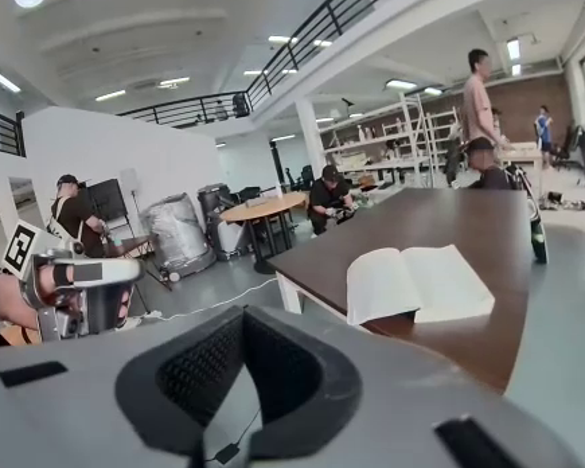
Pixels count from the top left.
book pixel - (418,281)
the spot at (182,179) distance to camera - 357cm.
